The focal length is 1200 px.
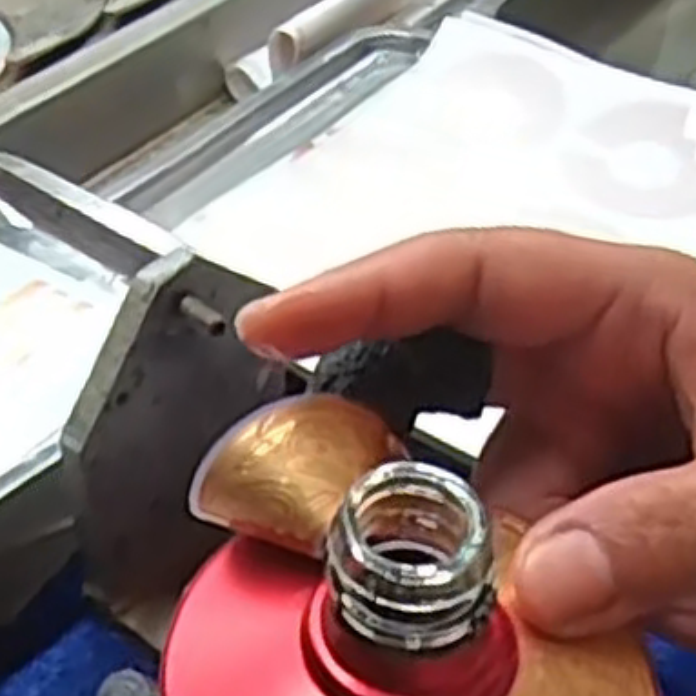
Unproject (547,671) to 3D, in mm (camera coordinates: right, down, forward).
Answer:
(32, 52, 206)

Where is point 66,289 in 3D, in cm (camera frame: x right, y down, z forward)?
(-11.5, -2.4, 48.0)

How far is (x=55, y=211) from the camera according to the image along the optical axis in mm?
514

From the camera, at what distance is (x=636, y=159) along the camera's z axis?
0.626 meters

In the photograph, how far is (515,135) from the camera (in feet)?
2.170

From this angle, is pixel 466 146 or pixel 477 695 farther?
pixel 466 146

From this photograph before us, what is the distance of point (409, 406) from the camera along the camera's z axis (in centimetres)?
24.9

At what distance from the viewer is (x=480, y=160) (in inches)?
25.66

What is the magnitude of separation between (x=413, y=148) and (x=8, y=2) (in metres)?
0.277

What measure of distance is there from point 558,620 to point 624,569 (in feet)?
0.045

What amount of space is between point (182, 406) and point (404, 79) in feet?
1.203

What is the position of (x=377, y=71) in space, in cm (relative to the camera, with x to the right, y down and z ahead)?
(1.6, -16.1, 69.3)

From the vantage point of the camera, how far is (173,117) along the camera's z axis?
28.95 inches

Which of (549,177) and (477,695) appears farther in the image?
(549,177)

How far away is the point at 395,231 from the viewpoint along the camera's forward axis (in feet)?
2.091

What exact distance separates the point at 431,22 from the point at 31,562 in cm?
45.2

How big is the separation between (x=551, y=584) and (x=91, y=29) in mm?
568

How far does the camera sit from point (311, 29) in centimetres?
69.9

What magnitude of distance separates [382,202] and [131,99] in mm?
187

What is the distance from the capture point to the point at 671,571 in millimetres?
211
